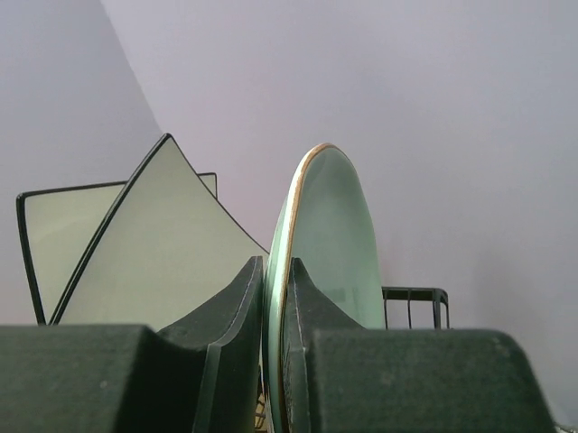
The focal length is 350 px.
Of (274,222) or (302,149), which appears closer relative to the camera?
(302,149)

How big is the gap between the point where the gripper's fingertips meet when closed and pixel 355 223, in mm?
110

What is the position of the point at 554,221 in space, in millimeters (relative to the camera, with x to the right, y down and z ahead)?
(282, 1, 376)

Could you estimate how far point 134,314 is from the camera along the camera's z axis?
0.25 m

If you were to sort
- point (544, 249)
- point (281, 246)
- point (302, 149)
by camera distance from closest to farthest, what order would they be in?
point (281, 246) → point (544, 249) → point (302, 149)

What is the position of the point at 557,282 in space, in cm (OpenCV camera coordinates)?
(30.6, 7.1, 40.1)

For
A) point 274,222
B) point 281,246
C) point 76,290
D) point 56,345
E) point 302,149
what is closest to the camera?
point 56,345

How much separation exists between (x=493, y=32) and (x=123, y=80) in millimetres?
582

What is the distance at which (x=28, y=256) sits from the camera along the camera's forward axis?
8.88 inches

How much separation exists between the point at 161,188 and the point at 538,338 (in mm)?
482

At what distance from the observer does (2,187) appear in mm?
525

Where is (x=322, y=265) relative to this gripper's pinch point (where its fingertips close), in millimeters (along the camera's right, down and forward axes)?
(25, 8, 59)

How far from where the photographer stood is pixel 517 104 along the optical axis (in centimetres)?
34.4

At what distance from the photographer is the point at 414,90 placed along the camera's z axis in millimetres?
394

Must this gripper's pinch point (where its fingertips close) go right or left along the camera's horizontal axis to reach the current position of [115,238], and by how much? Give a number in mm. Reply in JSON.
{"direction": "left", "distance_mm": 113}

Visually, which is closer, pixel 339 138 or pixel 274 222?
pixel 339 138

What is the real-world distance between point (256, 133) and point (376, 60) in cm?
22.7

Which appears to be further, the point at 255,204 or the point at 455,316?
the point at 255,204

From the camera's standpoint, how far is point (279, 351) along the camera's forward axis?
0.11 metres

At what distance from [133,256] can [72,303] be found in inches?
2.08

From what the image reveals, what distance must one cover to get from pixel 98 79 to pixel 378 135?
1.588ft

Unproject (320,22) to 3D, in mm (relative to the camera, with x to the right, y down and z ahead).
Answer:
(33, -232, 409)

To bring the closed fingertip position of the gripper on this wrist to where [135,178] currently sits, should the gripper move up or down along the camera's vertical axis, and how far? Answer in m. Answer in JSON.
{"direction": "up", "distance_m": 0.049}

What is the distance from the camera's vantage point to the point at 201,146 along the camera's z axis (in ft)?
2.16

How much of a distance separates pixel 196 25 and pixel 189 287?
408 millimetres

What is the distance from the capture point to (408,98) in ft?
1.32

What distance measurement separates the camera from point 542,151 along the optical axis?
35.1 cm
